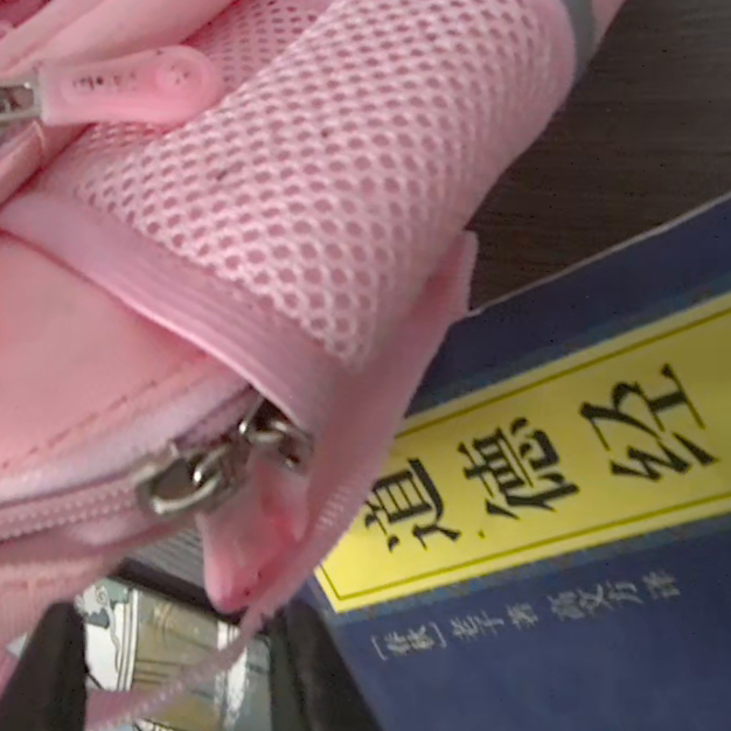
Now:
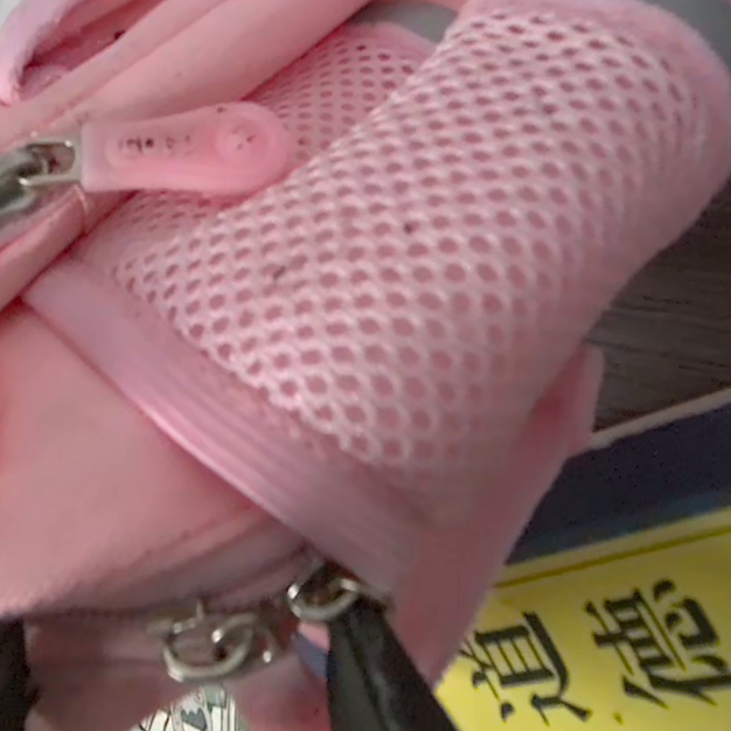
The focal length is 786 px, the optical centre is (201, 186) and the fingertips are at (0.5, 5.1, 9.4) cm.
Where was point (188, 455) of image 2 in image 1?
[152, 322]
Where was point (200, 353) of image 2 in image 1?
[157, 244]
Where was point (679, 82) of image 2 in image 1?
[529, 14]
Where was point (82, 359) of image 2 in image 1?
[53, 260]
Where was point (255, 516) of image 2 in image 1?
[210, 364]
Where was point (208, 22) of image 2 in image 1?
out of view
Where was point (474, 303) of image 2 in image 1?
[378, 185]
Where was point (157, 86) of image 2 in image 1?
[101, 37]
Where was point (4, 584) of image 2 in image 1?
[5, 430]
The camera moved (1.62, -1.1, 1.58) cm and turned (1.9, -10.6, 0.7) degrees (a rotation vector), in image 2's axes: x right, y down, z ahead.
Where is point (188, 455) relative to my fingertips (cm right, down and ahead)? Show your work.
In image 1: (152, 322)
Lens distortion: small
Without the rotation = (152, 322) rotated by (-1.9, 10.6, -0.7) degrees = (300, 350)
Disparity in x = 300 - 188 = 112 px
Pixels from centre = 300 - 201 = 99 px
Depth = (focal length × move right - pixels from centre × move ahead) / disparity = (786 × 1.62 - 99 × 1.58) / 112 = (1273.32 - 156.42) / 112 = 1116.9 / 112 = 10.0 cm
Right of the camera ≈ -0.2 cm
Down from the camera ≈ 3.2 cm
From the fingertips = (right, down, depth) - fingertips = (-0.2, 3.2, 10.0) - (0.5, 5.1, 9.4) = (-0.7, -1.9, 0.6) cm
Between the fingers? maybe
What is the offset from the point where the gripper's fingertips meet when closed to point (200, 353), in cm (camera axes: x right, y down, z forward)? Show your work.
In image 1: (157, 244)
Lens distortion: small
Without the rotation = (157, 244) rotated by (-1.9, 10.6, -0.7) degrees = (304, 270)
Disparity in x = 304 - 200 = 104 px
Pixels from centre = 304 - 201 = 103 px
Depth = (focal length × move right - pixels from centre × move ahead) / disparity = (786 × 1.62 - 103 × 1.58) / 104 = (1273.32 - 162.74) / 104 = 1110.58 / 104 = 10.7 cm
Right of the camera ≈ 0.0 cm
Down from the camera ≈ 2.1 cm
From the fingertips = (right, down, depth) - fingertips = (0.0, 2.1, 10.7) - (0.5, 5.1, 9.4) = (-0.5, -3.0, 1.3) cm
Between the fingers? no
